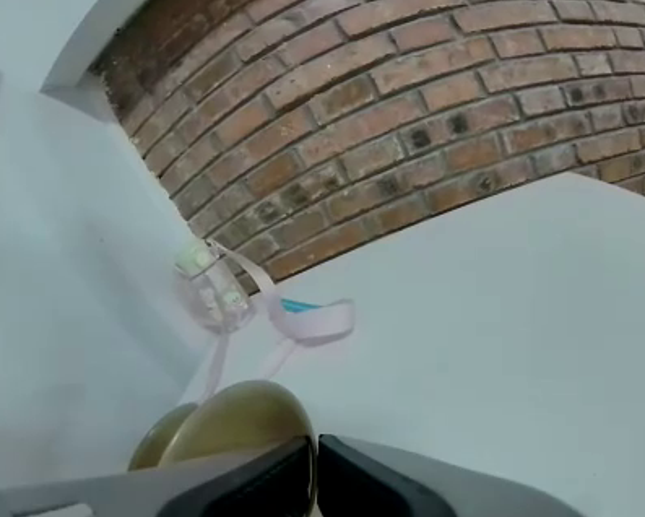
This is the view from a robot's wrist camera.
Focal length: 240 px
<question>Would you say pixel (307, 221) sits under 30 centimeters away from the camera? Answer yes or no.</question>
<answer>No</answer>
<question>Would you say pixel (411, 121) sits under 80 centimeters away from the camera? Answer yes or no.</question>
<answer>Yes</answer>
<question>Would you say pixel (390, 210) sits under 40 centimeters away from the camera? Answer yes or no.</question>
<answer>No</answer>
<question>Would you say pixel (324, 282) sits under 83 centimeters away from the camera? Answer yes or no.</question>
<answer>Yes</answer>
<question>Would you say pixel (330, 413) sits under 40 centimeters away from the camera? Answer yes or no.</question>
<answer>Yes</answer>
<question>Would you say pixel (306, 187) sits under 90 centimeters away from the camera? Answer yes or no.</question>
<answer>Yes</answer>
